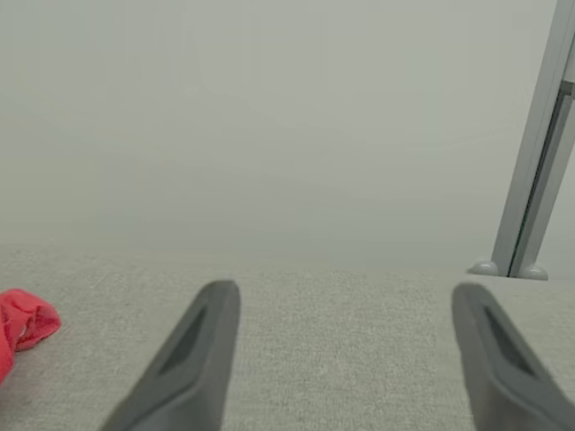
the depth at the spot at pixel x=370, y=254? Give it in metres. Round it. about 0.75 metres
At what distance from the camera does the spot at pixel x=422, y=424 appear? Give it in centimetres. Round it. about 27 centimetres
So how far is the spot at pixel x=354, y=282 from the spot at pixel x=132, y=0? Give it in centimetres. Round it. about 43 centimetres
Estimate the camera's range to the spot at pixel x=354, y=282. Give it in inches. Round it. about 17 inches
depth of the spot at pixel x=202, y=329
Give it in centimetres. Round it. about 9 centimetres
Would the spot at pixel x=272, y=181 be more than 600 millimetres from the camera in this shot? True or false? true
